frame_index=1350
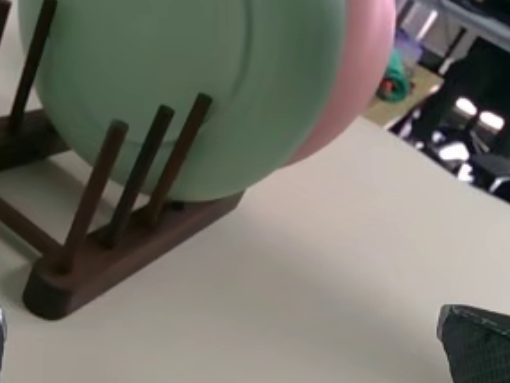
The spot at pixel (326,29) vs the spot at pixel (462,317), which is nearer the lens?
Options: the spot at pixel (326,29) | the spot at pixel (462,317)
the spot at pixel (462,317)
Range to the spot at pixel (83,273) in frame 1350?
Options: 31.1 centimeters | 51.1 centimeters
31.1 centimeters
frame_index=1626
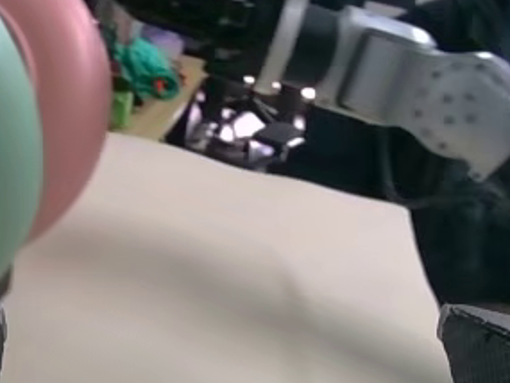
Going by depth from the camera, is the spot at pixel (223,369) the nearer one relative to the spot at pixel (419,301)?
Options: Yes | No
Yes
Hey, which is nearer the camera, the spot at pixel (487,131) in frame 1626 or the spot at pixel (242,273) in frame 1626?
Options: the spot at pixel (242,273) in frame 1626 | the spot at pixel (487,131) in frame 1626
the spot at pixel (487,131) in frame 1626
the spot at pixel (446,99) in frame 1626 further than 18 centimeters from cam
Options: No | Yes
Yes
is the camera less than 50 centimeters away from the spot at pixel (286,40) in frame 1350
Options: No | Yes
Yes
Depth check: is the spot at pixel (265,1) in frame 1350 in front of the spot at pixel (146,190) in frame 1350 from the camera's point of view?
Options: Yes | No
Yes
